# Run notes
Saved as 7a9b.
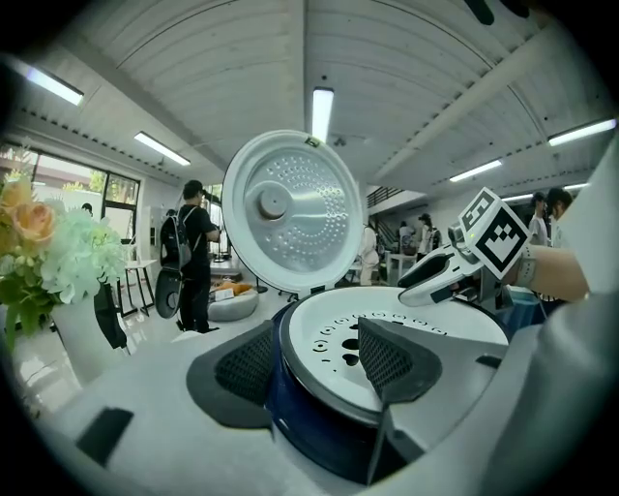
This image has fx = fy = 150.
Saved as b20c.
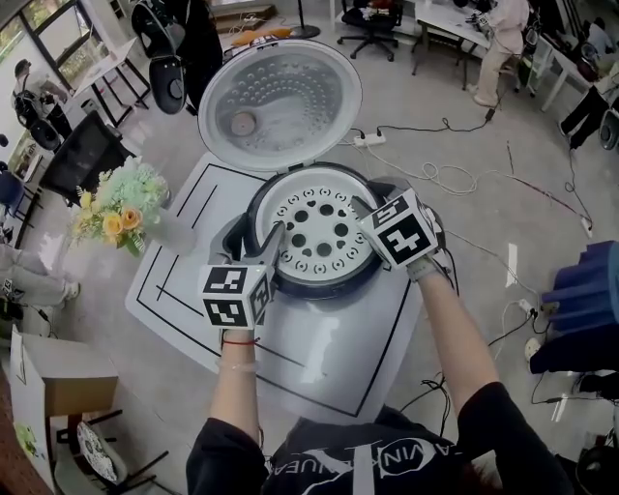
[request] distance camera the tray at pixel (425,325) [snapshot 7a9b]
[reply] Approximately 0.17 meters
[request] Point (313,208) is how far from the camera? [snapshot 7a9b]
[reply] Approximately 0.24 meters
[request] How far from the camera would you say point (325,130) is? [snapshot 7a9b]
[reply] Approximately 1.60 meters
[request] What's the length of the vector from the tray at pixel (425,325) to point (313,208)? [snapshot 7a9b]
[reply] Approximately 0.25 meters
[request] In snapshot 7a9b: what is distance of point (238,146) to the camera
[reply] Approximately 2.28 meters
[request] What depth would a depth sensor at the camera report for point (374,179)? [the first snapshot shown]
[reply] Approximately 3.54 meters
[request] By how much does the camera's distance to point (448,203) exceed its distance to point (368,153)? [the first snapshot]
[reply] Approximately 1.26 meters
